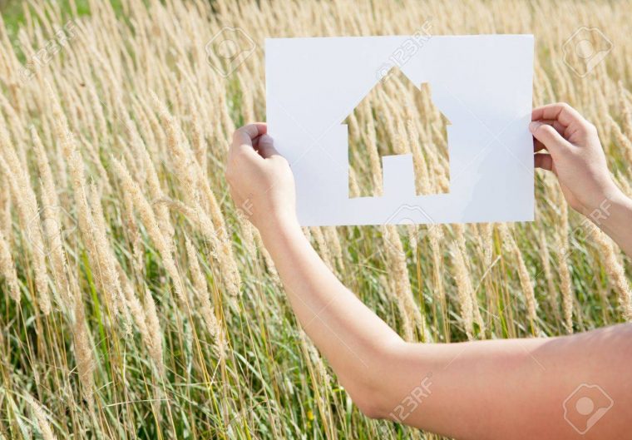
<question>how far is it the surface at [504, 62] to the feathery grass plume located at [196, 195]
Use centimeters. Just the number.</question>
<answer>34.8</answer>
<question>please estimate depth for the feathery grass plume located at [196, 195]
Use centimeters. Just the number.</question>
<answer>112.1</answer>
<question>Please determine whether the surface at [345, 61] is closer to the camera than the surface at [377, 343]. Yes or no?</question>
<answer>no</answer>
<question>How far away from the viewer does the surface at [361, 48] sit in centimeters? Just the number.</question>
<answer>110.2</answer>
<question>How far away does the surface at [504, 62] sit from the point where this was shot in centimeters? Just the number.</question>
<answer>111.2</answer>
<question>Any idea how far the surface at [377, 343] is from the surface at [361, 48] in centimeters? Just the number.</question>
<answer>37.1</answer>
